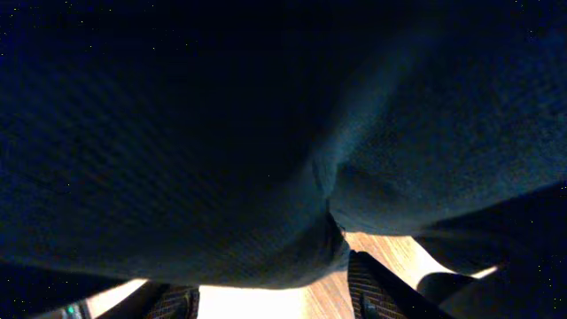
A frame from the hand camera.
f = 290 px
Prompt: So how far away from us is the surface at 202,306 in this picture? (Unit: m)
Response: 0.344 meters

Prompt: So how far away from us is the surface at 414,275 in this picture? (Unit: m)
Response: 0.321 meters

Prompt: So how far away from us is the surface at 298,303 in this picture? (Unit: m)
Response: 0.330 meters

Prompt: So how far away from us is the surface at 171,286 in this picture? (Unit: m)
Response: 0.070 meters

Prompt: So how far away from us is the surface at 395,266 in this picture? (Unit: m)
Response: 0.327 meters

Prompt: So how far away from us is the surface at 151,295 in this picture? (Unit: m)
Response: 0.062 meters

